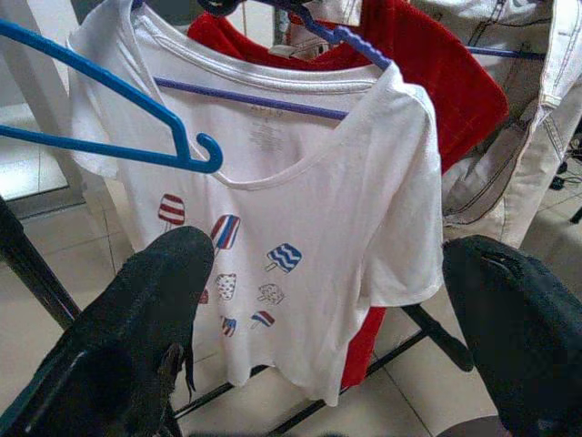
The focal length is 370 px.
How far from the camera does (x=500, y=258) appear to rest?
8.1 centimetres

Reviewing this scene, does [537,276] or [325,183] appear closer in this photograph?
[537,276]

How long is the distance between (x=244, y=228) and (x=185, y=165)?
0.743 ft

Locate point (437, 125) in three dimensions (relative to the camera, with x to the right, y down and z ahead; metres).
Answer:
(0.118, -0.077, 0.304)

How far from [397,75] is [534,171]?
0.338m

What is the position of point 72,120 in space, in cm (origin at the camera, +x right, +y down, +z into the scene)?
(-24.1, -10.7, 40.1)

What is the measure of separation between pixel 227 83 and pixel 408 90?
0.154 metres

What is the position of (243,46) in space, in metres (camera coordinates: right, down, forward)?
(-0.054, -0.181, 0.389)

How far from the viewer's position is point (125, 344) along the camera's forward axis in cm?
6.2

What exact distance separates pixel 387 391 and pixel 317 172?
27.99 inches

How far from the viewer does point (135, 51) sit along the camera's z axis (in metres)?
0.321

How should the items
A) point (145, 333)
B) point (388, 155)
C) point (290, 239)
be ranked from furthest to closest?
point (290, 239) → point (388, 155) → point (145, 333)

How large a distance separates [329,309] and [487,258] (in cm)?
40.9

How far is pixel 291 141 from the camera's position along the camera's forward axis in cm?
35.3

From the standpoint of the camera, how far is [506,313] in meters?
0.077

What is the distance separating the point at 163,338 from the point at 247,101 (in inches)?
11.34

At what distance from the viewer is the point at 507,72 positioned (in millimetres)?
434

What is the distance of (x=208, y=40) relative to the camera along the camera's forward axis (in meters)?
0.391

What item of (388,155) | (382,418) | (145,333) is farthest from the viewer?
(382,418)

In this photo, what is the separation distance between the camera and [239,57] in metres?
0.389

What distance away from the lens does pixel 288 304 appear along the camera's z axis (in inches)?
20.63

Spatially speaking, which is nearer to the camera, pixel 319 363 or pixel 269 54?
pixel 269 54
